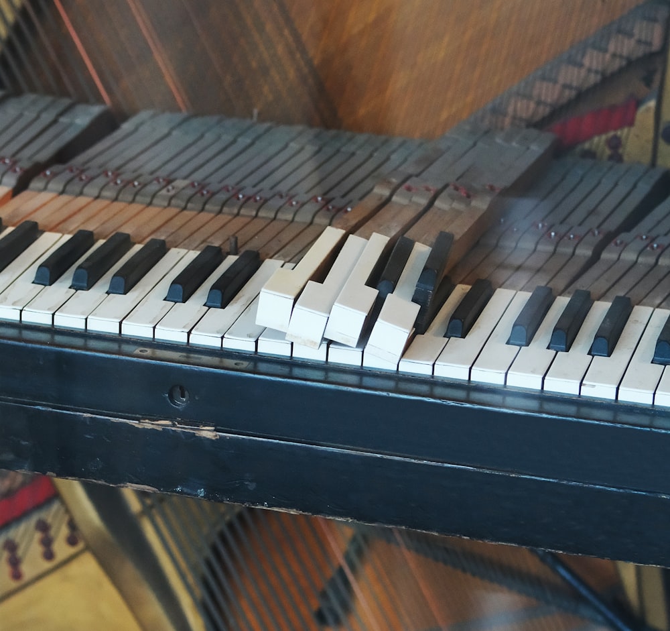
| the raised white key at pixel [396, 314] grip opening | 2.3cm |
| range the black piano key at pixel [433, 267] to the raised white key at pixel [396, 314] | 5.9cm |
| the raised white key at pixel [396, 314] camera range | 98.2cm |
